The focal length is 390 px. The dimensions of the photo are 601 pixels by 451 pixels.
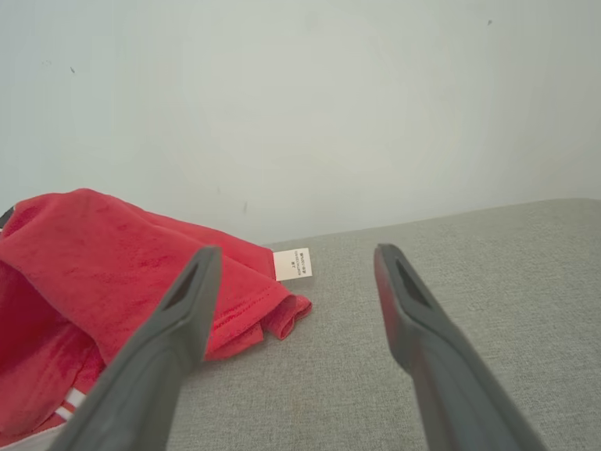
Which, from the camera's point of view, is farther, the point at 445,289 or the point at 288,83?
the point at 288,83

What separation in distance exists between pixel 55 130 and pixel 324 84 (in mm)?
404

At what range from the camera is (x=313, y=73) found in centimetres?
54.2

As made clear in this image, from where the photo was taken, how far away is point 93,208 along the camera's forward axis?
9.63 inches

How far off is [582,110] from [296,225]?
0.454 meters

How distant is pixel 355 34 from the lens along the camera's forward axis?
0.522 m

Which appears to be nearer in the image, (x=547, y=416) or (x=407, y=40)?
(x=547, y=416)

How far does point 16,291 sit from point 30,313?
0.054 ft

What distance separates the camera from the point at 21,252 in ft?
0.685

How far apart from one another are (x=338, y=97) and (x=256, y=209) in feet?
0.689

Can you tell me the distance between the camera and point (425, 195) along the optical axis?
1.960 feet

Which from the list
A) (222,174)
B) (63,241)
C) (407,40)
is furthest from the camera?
(222,174)

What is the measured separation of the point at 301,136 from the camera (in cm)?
57.4

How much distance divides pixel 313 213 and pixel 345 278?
0.915 ft

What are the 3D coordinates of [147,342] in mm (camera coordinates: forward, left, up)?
(77, 31, -24)

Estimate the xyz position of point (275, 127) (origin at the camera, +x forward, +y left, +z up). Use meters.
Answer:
(0.571, 0.035, 0.143)

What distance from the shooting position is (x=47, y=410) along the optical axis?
21.5cm

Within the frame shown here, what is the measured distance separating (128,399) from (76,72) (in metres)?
0.616

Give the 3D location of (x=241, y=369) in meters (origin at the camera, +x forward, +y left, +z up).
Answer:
(0.262, 0.041, -0.100)

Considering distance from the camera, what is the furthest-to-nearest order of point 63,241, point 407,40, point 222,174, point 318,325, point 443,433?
point 222,174
point 407,40
point 318,325
point 63,241
point 443,433

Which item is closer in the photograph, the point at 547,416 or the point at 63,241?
the point at 547,416

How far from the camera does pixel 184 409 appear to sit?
23.9cm

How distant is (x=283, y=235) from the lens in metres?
0.632
